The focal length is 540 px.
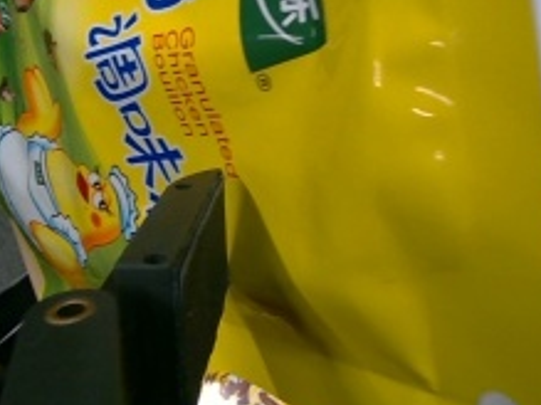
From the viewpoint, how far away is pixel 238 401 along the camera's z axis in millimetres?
226

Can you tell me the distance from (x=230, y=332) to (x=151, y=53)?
0.070 meters

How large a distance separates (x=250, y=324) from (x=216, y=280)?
0.040 metres

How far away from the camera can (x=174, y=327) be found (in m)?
0.074

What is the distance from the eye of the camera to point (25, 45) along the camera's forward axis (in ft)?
0.499

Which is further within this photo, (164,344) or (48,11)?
(48,11)

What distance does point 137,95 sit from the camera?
0.430ft

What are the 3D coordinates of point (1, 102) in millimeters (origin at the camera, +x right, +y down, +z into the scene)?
(-82, -31, 168)

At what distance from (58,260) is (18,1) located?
77mm

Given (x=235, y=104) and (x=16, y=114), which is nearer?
(x=235, y=104)

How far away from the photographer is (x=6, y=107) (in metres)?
0.167

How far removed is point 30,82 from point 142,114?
0.149ft

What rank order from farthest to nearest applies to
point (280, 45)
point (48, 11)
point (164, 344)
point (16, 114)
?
point (16, 114) → point (48, 11) → point (280, 45) → point (164, 344)

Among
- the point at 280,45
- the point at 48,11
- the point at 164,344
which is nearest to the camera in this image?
the point at 164,344

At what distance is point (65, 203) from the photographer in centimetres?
15.9

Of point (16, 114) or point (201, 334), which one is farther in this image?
point (16, 114)

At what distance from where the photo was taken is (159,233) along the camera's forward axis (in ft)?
0.270

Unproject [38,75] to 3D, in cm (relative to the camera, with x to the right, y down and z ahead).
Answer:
(-6.5, -3.6, 15.2)

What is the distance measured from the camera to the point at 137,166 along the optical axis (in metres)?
0.140

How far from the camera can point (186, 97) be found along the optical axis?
124 millimetres

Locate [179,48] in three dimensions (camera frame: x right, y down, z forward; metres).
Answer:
(-0.020, -0.035, 0.120)

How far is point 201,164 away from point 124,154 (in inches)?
0.96
